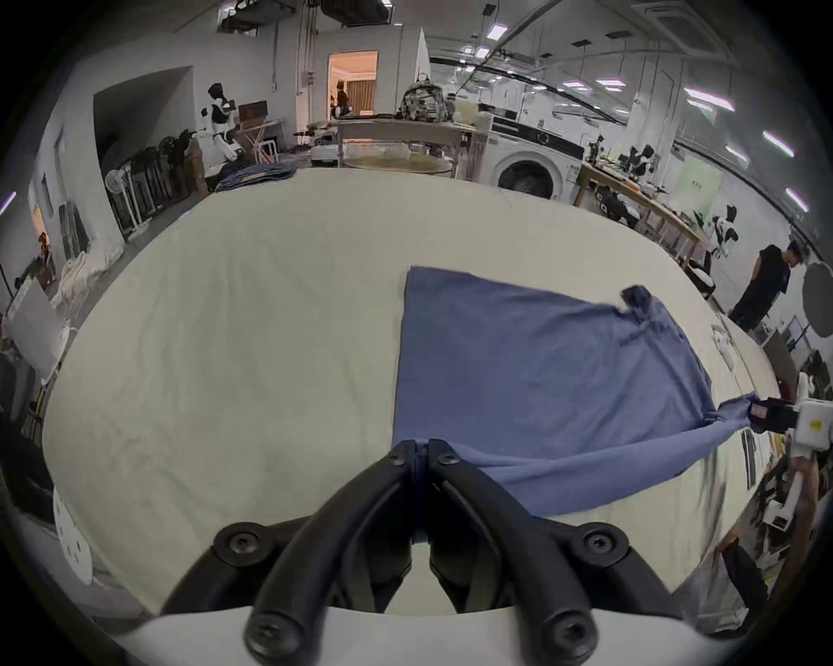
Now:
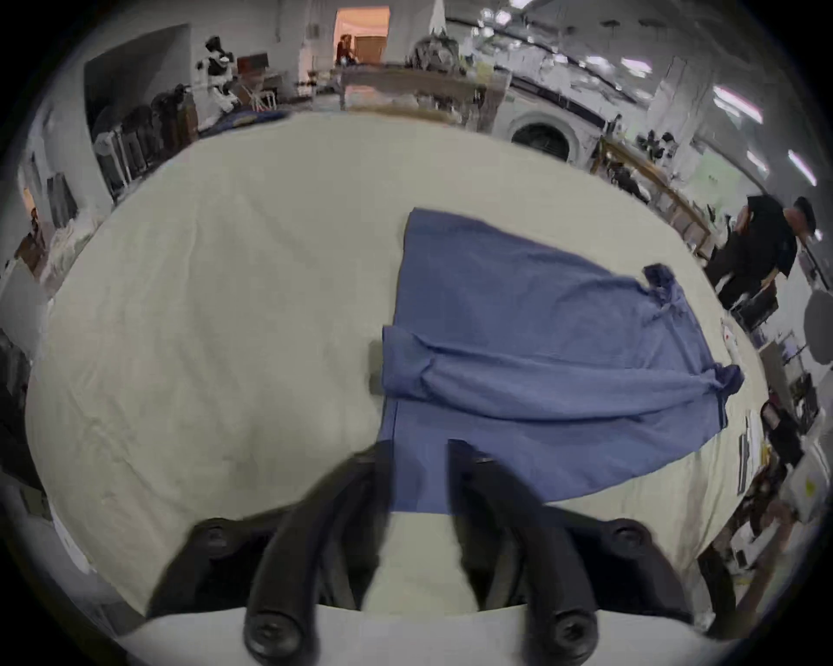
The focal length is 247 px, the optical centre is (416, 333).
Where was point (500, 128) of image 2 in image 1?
[486, 172]
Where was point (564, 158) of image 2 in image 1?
[548, 195]
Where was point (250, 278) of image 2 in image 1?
[282, 327]
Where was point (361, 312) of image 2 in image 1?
[373, 354]
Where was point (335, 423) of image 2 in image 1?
[357, 438]
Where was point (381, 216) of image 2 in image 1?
[384, 274]
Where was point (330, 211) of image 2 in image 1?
[343, 270]
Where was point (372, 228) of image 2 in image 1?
[378, 285]
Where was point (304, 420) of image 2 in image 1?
[332, 437]
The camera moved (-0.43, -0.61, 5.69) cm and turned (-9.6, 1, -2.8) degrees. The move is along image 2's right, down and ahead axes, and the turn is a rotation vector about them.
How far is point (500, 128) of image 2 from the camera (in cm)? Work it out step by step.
Match in image 1: (486, 172)
Lens distortion: too large to triangulate
Depth ~ 93.4 cm
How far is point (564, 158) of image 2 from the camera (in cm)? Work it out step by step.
Match in image 1: (548, 195)
Lens distortion: too large to triangulate
Depth ~ 100.0 cm
